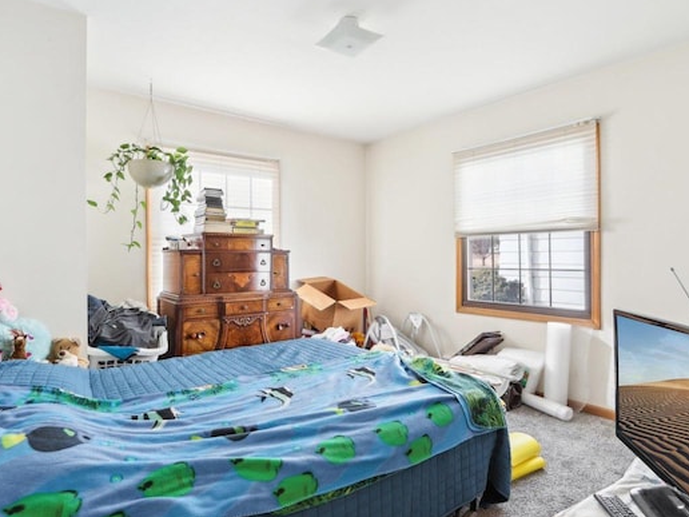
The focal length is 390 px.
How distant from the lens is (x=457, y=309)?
3.82m

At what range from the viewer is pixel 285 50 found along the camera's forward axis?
2.50 m

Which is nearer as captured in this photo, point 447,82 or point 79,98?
point 79,98

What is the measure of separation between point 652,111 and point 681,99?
0.15 m

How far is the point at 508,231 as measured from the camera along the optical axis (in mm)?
3401

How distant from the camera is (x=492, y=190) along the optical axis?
11.6ft

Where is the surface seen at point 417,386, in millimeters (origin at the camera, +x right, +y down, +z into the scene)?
(307, 543, 1680)

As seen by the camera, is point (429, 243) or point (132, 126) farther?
point (429, 243)

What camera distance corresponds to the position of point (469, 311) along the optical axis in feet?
12.2

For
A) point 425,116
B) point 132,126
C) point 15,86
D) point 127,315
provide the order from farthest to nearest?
point 425,116, point 132,126, point 127,315, point 15,86

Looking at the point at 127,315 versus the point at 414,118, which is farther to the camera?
the point at 414,118

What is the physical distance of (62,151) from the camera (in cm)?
209

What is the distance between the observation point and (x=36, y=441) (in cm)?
93

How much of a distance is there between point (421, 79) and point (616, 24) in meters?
1.21

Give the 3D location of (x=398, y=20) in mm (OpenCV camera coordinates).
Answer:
(305, -1350, 2207)

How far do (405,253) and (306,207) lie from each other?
3.90 feet

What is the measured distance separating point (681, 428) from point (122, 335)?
8.78ft

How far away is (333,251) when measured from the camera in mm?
4443

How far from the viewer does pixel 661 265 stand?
2.65 m

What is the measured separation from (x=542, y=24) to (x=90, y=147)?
3.23 m

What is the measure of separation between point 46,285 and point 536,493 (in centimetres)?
273

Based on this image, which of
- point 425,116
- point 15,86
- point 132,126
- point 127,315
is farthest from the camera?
point 425,116

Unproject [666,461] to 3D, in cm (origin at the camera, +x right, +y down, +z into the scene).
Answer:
(90, 57, 113)
